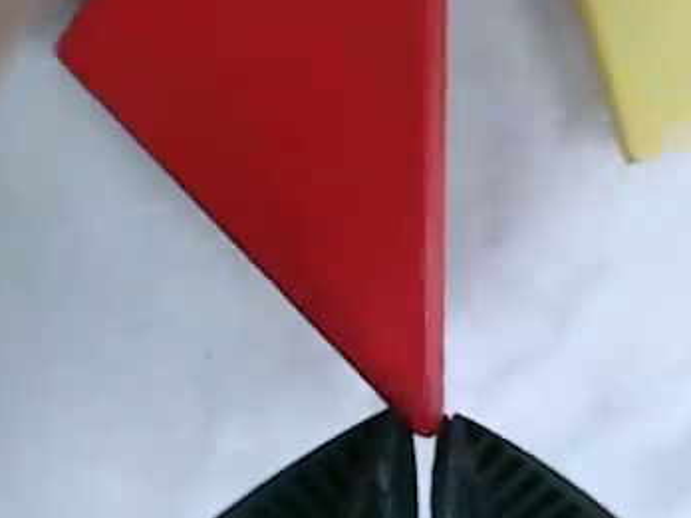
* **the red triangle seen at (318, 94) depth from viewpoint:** 4.3 inches
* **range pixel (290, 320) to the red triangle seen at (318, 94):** 1.5 inches
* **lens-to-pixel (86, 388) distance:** 5.7 inches
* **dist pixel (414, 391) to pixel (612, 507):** 1.8 inches
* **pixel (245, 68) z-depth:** 4.5 inches
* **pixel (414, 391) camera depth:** 4.6 inches
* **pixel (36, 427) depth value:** 5.9 inches
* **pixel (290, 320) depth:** 5.3 inches
